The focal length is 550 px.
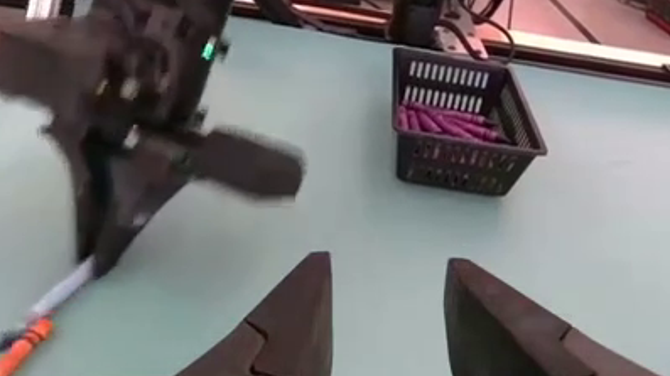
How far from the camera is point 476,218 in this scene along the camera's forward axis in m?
0.40

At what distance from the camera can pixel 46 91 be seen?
0.803ft

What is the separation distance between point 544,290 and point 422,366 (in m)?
0.11

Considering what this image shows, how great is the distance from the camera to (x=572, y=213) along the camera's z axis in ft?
1.38

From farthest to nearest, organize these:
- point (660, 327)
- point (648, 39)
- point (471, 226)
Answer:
point (648, 39) → point (471, 226) → point (660, 327)

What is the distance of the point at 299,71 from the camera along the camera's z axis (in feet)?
1.81

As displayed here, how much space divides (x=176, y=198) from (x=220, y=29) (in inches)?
5.71

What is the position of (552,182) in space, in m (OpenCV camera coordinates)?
(0.182, -0.004, 0.453)

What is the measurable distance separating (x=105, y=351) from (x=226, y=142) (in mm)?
121

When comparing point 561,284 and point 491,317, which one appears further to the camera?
point 561,284

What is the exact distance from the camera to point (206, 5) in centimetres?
25.5

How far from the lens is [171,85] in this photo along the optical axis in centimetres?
25.3

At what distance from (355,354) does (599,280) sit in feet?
0.61

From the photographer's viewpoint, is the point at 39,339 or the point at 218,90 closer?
the point at 39,339

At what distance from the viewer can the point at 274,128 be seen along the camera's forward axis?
46.3cm

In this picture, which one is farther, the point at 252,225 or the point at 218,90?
the point at 218,90

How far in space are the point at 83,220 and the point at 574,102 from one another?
50.4 centimetres

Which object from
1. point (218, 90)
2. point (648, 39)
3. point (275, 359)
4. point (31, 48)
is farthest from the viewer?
point (648, 39)

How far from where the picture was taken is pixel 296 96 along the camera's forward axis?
511 millimetres

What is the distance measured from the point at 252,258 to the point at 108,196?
0.09 m

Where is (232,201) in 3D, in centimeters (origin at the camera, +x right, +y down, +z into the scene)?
(-7.1, 0.9, 37.7)

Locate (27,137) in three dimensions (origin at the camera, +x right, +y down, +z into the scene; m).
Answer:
(-0.227, -0.037, 0.405)

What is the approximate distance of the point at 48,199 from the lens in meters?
0.35
